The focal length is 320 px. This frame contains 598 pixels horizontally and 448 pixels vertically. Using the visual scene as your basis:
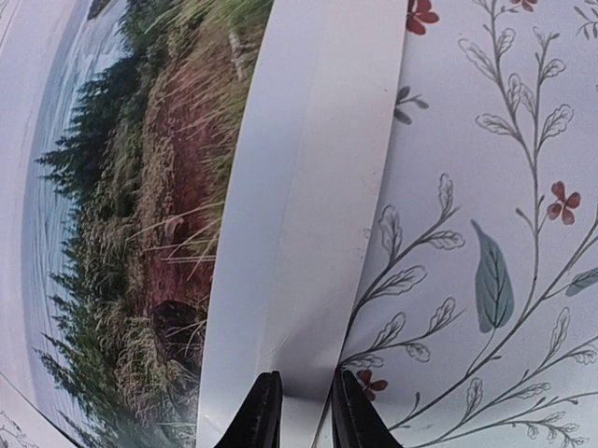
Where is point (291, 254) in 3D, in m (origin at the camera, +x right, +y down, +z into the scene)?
(-0.003, 0.010, 0.095)

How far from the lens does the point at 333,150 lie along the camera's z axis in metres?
0.09

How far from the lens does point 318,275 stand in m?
0.09

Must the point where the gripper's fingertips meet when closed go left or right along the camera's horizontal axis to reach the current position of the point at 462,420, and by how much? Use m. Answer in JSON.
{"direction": "right", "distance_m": 0.054}

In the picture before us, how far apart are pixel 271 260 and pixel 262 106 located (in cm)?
4.8

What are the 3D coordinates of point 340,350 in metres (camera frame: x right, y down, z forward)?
(0.012, 0.040, 0.093)

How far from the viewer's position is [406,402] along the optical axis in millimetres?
89

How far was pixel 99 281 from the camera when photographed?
0.372ft

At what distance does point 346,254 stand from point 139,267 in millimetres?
76

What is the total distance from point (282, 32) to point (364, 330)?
100mm

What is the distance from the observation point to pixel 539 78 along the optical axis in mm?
77

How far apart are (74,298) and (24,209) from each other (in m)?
0.06

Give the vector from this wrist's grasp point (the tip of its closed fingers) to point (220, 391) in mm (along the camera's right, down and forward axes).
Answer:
(-31, 9, 9)

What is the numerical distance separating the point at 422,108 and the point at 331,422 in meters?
0.10

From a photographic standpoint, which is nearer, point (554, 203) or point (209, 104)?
point (554, 203)

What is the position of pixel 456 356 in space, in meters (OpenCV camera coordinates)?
(0.048, 0.042, 0.085)

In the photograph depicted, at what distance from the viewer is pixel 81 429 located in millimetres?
126

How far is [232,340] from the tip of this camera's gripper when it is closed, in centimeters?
2.8

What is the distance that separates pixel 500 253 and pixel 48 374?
0.743 feet

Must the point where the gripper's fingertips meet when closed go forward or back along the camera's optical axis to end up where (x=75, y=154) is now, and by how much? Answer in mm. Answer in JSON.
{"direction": "forward", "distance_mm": 22}

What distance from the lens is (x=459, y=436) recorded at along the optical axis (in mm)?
85

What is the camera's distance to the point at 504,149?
0.266 ft

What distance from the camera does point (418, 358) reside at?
0.289 feet
